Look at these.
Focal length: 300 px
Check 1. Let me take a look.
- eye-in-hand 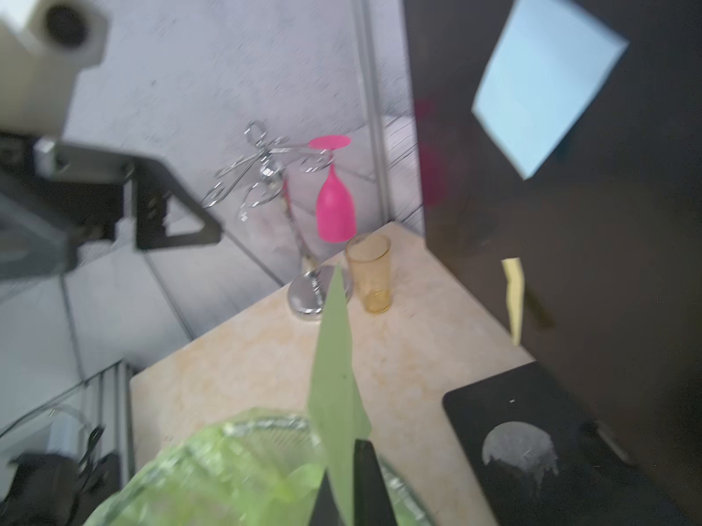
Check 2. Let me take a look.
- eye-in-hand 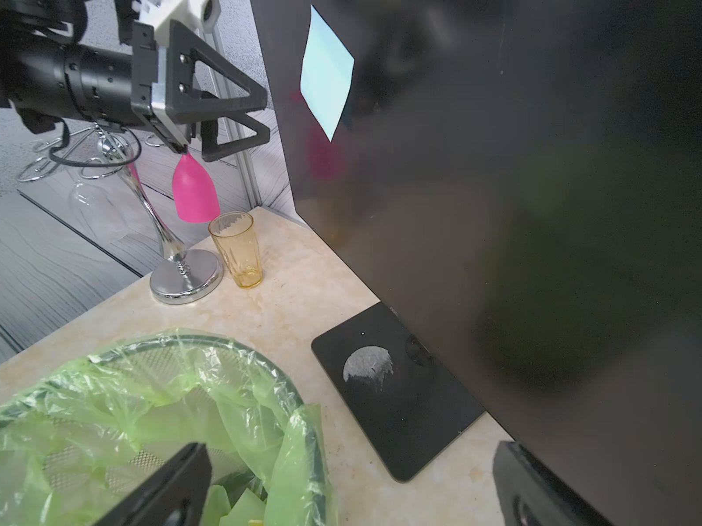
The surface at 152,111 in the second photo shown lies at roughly 23.7 centimeters from the camera.
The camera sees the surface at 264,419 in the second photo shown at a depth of 24.4 centimeters.
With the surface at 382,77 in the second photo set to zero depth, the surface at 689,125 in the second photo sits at -11.0 centimeters.
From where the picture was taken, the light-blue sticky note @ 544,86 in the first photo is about 17.5 centimeters away.
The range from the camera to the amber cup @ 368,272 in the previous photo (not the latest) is 51.1 centimeters.
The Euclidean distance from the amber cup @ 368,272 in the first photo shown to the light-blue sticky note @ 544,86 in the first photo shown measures 36.4 centimeters.
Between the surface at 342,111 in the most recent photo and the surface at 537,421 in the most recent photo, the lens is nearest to the surface at 537,421 in the most recent photo.
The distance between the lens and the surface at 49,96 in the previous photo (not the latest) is 15.9 centimeters.
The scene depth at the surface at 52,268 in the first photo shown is 13.4 centimeters.
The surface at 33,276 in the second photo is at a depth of 54.2 centimeters.
